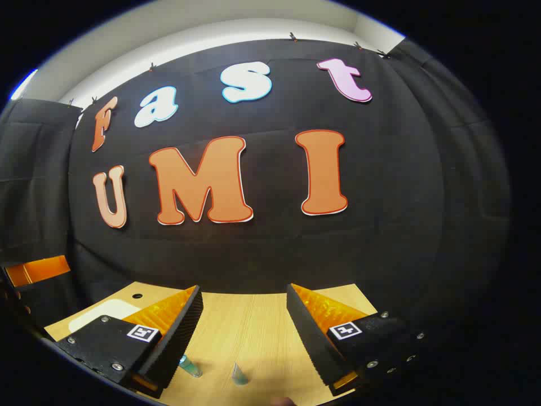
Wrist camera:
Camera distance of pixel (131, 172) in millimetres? 541 millimeters
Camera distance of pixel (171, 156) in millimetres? 525 millimeters
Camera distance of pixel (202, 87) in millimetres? 490 millimeters
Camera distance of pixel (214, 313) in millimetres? 516 millimeters
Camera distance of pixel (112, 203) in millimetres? 564 millimeters
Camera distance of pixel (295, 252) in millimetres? 595 millimeters
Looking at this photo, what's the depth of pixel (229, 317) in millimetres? 498 millimeters
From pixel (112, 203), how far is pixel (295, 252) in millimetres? 788 millimeters
